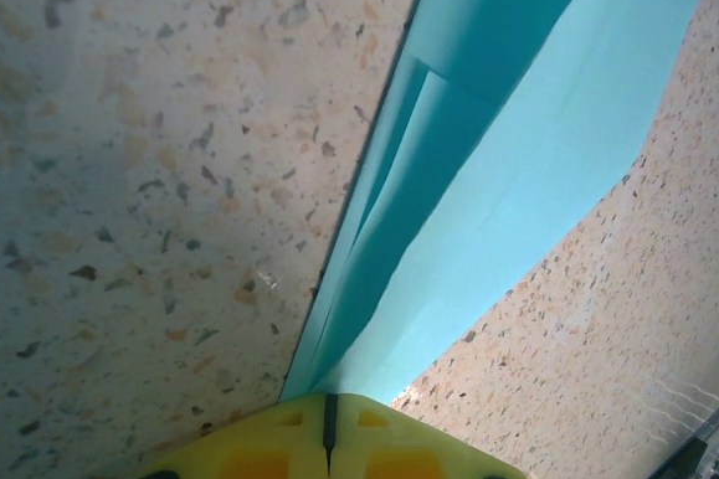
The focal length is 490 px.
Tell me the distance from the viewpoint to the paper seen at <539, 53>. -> 93 millimetres
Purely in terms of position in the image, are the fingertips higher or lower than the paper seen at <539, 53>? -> Lower
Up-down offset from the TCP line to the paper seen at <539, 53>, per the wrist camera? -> Up: 63 millimetres
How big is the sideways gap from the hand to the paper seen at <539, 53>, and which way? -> Right: 40 millimetres
